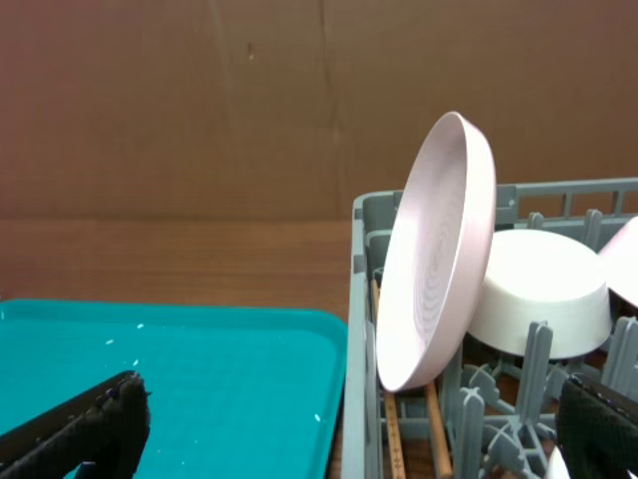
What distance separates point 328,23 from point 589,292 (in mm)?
429

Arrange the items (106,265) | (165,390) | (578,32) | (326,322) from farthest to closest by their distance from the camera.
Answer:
(106,265), (578,32), (326,322), (165,390)

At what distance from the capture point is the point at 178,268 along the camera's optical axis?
55.4cm

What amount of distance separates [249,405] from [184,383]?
65 millimetres

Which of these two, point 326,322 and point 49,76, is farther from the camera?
point 49,76

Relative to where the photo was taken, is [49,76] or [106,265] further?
[49,76]

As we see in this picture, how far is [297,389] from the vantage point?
0.339m

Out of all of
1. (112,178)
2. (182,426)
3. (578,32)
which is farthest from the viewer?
(112,178)

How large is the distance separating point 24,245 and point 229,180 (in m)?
0.325

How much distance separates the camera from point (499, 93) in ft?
1.690

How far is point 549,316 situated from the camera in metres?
0.265

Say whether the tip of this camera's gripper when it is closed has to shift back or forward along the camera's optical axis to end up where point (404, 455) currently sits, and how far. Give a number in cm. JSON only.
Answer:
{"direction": "forward", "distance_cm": 18.2}

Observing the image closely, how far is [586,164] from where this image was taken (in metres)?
0.526

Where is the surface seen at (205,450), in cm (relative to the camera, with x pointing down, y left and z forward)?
(14.3, 7.7, 29.9)

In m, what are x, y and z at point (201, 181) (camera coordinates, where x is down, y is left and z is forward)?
(-0.087, 0.177, 0.666)

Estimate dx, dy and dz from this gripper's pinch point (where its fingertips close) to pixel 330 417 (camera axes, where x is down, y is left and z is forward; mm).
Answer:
(91, -1, 210)

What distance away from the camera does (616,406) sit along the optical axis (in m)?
0.072

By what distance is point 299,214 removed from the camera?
0.651 m

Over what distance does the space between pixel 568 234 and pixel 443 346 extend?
0.946 ft

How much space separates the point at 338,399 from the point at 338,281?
0.179 meters

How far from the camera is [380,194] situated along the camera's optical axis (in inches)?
16.87

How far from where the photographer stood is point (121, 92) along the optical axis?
0.634 metres

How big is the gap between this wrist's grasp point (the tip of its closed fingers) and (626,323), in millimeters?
218

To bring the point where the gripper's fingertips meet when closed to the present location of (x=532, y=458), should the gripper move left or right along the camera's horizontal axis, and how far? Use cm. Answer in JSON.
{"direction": "right", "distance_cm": 11.9}

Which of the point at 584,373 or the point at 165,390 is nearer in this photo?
the point at 584,373

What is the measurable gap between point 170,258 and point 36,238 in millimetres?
269

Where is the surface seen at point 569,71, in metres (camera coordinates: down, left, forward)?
(-0.200, -0.297, 0.487)
